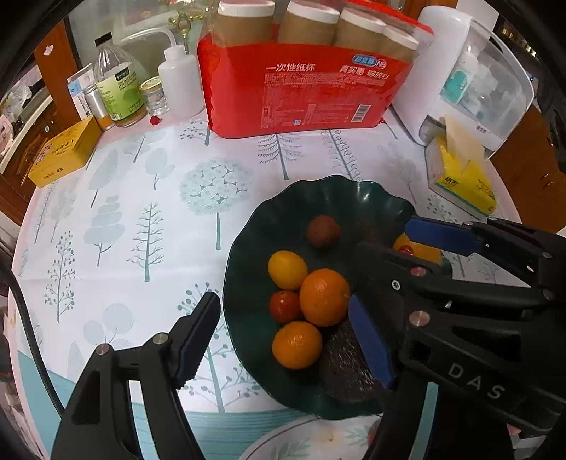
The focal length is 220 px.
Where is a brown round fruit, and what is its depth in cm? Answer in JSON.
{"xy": [323, 231], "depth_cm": 19.5}
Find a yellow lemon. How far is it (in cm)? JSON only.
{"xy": [287, 269], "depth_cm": 17.9}
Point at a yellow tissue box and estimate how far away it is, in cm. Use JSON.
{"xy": [460, 176], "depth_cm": 23.0}
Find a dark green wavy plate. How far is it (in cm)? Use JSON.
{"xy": [318, 198], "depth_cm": 22.5}
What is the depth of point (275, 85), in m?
0.200
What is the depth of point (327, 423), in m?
0.149
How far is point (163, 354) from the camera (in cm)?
6.7
